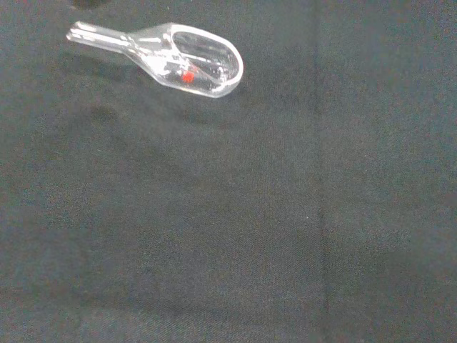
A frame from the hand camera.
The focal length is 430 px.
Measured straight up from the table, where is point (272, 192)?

0.00m

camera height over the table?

0.22m

